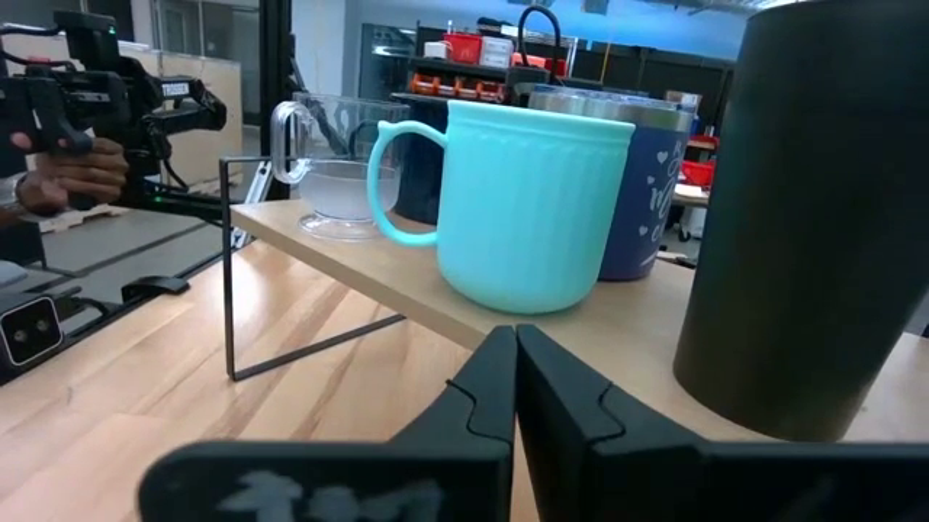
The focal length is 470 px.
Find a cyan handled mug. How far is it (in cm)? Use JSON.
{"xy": [533, 166], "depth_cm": 18.7}
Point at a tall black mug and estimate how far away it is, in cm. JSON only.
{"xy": [810, 283], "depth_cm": 14.1}
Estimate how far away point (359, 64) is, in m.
4.744
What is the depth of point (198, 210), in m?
0.782
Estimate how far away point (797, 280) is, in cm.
14.2
